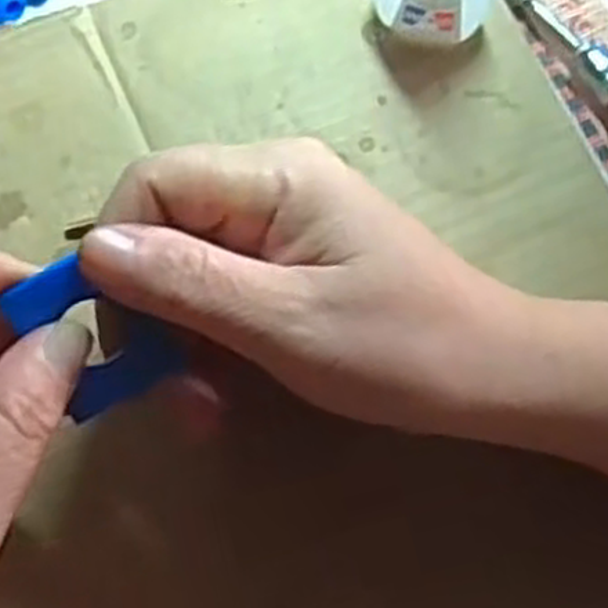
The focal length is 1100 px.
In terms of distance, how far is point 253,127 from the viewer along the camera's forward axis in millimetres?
350

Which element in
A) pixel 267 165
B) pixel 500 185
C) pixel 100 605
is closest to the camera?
pixel 267 165

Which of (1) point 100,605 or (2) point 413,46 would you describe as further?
(2) point 413,46

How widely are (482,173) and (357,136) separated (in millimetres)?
41

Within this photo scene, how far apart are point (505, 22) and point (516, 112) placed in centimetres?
3.2

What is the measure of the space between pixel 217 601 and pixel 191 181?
122 millimetres

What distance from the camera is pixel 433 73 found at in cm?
35.8

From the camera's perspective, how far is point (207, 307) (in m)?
0.255

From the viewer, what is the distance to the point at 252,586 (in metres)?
0.312

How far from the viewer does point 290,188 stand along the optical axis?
0.862 feet

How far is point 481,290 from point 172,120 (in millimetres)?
129

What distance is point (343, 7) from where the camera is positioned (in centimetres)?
36.2

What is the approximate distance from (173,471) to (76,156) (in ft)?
0.343

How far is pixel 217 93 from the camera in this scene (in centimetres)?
35.4

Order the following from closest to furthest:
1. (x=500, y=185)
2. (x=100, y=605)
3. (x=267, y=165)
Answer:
(x=267, y=165) < (x=100, y=605) < (x=500, y=185)

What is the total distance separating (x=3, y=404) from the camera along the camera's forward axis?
250 millimetres

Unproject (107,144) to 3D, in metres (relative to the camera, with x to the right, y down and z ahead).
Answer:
(-0.063, -0.051, 0.347)

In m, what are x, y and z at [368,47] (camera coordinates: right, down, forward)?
(0.021, -0.084, 0.359)

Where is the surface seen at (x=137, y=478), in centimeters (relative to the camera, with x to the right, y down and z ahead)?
(-4.8, 5.1, 31.8)

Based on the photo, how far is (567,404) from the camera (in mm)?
269

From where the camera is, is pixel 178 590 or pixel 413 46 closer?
pixel 178 590
